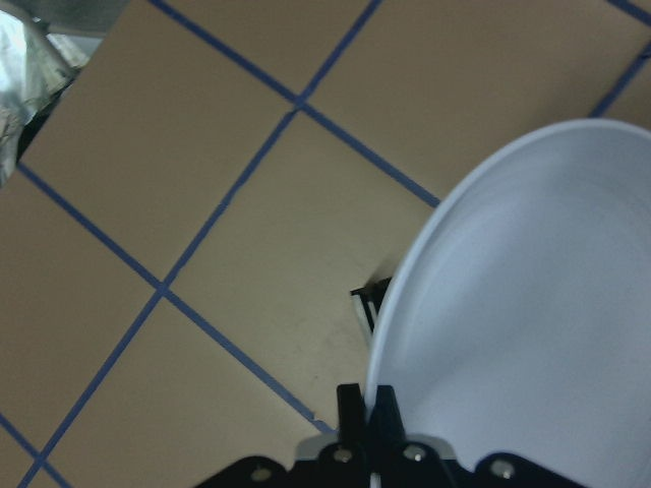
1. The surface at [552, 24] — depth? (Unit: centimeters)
44 cm
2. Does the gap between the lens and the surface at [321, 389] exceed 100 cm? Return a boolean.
false
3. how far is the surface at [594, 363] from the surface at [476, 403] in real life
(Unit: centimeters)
6 cm
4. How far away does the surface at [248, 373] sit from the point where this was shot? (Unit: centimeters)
48 cm
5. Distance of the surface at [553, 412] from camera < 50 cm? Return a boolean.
true
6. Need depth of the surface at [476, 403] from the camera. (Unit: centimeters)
20 cm
